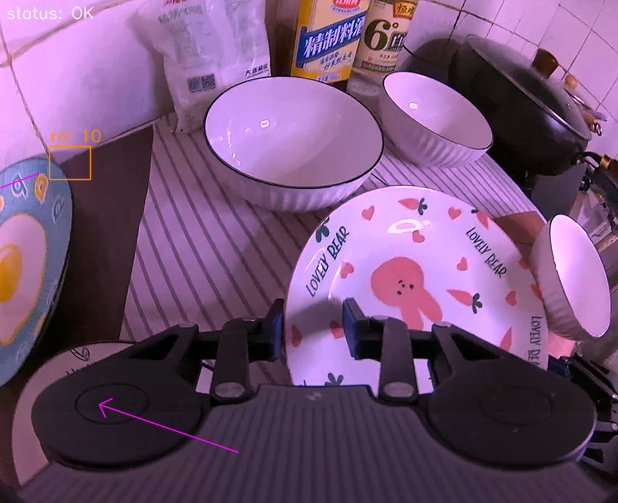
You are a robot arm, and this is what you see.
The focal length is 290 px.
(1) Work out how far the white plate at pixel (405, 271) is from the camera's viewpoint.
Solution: 19.4 cm.
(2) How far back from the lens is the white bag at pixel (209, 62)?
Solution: 19.3 cm.
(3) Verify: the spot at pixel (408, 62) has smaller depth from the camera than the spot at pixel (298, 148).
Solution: No.
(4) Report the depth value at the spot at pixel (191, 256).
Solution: 18.1 cm.
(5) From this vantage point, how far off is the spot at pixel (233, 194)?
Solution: 21.0 cm.
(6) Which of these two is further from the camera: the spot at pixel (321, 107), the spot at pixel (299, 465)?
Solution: The spot at pixel (321, 107).
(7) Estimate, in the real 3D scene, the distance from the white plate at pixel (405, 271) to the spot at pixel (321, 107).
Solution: 14.1 cm.
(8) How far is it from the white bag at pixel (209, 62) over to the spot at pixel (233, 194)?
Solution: 11.5 cm.
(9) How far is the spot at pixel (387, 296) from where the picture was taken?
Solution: 18.3 cm.
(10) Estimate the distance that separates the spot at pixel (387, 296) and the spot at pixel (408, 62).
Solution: 41.1 cm.
